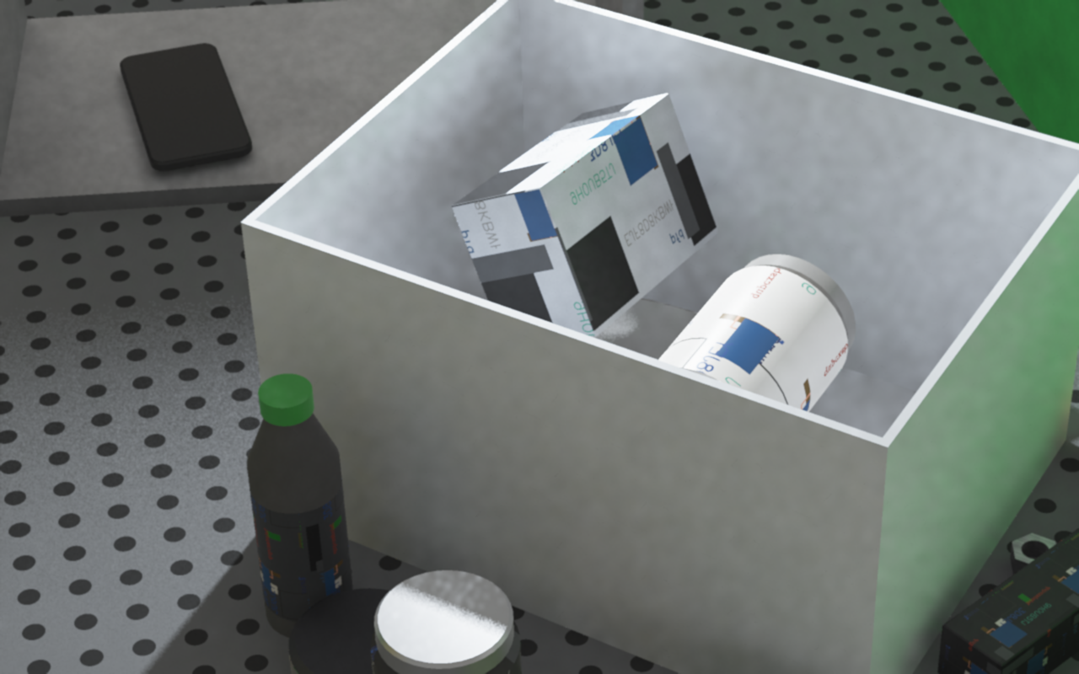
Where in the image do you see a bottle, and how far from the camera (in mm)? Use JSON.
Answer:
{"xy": [296, 504], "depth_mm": 1400}

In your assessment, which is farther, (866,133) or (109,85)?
(109,85)

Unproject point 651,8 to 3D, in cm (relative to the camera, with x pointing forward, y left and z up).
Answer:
(201.8, -9.0, 26.5)

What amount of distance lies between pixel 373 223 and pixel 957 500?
15.66 inches

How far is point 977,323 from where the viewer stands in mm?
1329

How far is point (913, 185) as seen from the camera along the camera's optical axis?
1533 millimetres

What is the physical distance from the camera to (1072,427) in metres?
1.598

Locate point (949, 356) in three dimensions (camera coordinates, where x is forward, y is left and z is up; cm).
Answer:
(130.8, -21.4, -1.0)

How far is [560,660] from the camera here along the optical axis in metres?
1.448

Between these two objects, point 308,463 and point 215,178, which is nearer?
point 308,463

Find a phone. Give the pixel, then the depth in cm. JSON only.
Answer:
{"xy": [185, 107], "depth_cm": 187.7}

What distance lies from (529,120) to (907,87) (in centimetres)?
38.0

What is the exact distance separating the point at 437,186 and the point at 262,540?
0.287 m

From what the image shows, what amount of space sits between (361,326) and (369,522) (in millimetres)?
153

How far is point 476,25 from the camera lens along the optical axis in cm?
158.1

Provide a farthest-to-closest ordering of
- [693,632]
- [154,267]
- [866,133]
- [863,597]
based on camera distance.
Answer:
[154,267]
[866,133]
[693,632]
[863,597]

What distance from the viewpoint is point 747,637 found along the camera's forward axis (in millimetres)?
1389

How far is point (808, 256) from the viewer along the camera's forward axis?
1.609 meters

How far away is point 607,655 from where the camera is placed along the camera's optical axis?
1.450 m
